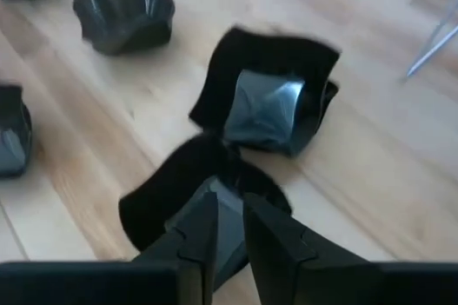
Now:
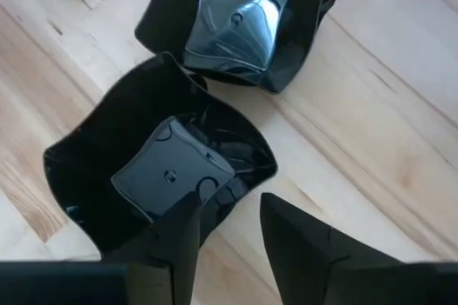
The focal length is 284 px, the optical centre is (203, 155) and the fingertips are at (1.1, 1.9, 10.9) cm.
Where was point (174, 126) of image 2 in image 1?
[216, 182]
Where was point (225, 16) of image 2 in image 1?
[256, 100]
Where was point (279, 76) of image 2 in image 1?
[297, 143]
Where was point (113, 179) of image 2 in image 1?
[166, 225]
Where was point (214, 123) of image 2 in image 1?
[246, 180]
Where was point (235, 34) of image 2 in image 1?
[263, 113]
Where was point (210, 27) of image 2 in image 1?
[245, 109]
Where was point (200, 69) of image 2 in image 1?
[237, 141]
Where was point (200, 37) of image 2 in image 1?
[236, 117]
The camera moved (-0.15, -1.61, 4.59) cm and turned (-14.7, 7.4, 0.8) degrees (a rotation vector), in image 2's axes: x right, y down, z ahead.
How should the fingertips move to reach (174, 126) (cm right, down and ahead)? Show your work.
In image 1: (216, 182)
Lens distortion: small
Corrected for the turn = (216, 182) rotated by (14.7, -7.4, -0.8) degrees = (179, 109)
Disparity in y = 109 − 126 = -17 px
Pixels from centre = 109 − 155 = -46 px
Depth = (focal length × move down − pixels from centre × move ahead) / disparity = (284 × (-1.61) − (-46) × 4.59) / (-17) = (-457.24 − (-211.14)) / (-17) = -246.1 / (-17) = 14.5 cm
Right of the camera = (x − centre x) × depth / focal length = (174 − 203) × 14.5 / 284 = -1.5 cm
Down from the camera = (y − centre y) × depth / focal length = (126 − 155) × 14.5 / 284 = -1.5 cm
From the fingertips = (right, down, depth) − fingertips = (-1.5, -1.5, 14.5) − (1.1, 1.9, 10.9) = (-2.6, -3.4, 3.6) cm
Is that point where the fingertips would close? no
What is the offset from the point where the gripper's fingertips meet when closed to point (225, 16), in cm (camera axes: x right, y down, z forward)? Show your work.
In image 1: (256, 100)
Lens distortion: small
Corrected for the turn = (256, 100) rotated by (14.7, -7.4, -0.8) degrees = (220, 20)
Disparity in x = 220 − 225 = -5 px, too small to triangulate
Depth by eye ≈ 16.1 cm
Right of the camera = (x − centre x) × depth / focal length = (225 − 203) × 16.1 / 284 = 1.2 cm
Down from the camera = (y − centre y) × depth / focal length = (16 − 155) × 16.1 / 284 = -7.9 cm
From the fingertips = (right, down, depth) − fingertips = (1.2, -7.9, 16.1) − (1.1, 1.9, 10.9) = (0.1, -9.8, 5.2) cm
Is that point where the fingertips would close? no
